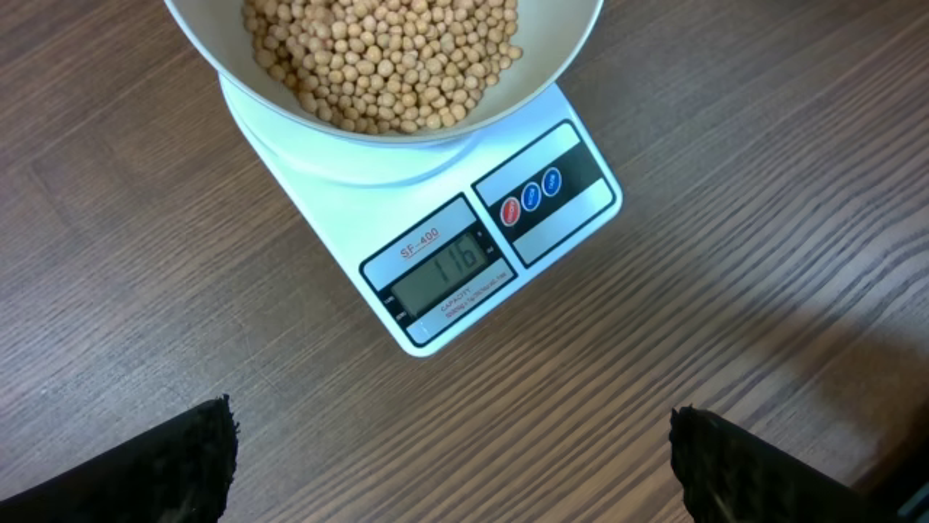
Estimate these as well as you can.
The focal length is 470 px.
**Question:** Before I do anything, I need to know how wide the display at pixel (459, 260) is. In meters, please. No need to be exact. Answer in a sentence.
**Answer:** The display at pixel (459, 260) measures 0.02 meters across.

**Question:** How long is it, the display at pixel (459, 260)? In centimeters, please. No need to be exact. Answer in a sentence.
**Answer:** The object referred to as the display at pixel (459, 260) is roughly 5 centimeters long.

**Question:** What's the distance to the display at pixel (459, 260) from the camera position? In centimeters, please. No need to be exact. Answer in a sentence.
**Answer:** The distance from the camera to the display at pixel (459, 260) is 25 centimeters.

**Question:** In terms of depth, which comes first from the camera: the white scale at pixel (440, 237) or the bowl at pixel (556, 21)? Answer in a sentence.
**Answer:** Between the white scale at pixel (440, 237) and the bowl at pixel (556, 21), the one that comes first in depth is the bowl.

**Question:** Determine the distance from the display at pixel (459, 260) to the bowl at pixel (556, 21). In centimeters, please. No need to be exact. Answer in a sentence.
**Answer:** The display at pixel (459, 260) and the bowl at pixel (556, 21) sit about 12 centimeters from each other.

